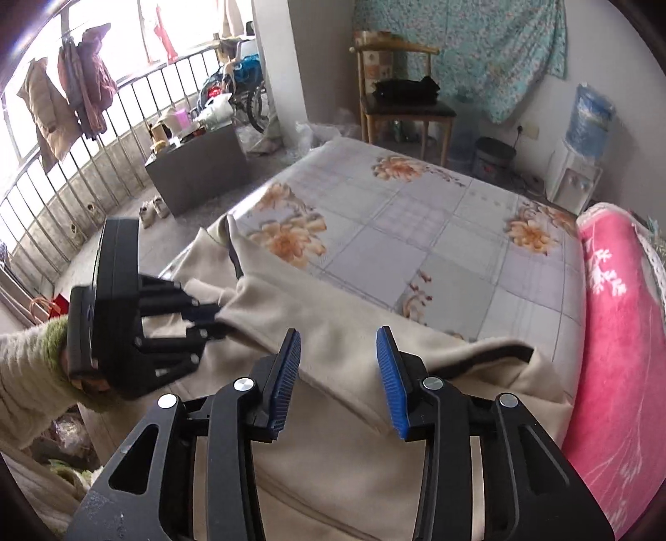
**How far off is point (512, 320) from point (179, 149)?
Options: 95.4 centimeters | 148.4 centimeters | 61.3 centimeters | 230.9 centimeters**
148.4 centimeters

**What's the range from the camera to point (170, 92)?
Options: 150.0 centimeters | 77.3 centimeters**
150.0 centimeters

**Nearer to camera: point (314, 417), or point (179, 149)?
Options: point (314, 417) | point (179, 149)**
point (314, 417)

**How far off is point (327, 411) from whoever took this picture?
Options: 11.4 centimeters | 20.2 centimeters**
20.2 centimeters

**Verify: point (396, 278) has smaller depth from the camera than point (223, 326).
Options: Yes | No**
No

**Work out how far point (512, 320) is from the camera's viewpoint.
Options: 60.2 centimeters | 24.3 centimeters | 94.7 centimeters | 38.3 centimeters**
24.3 centimeters

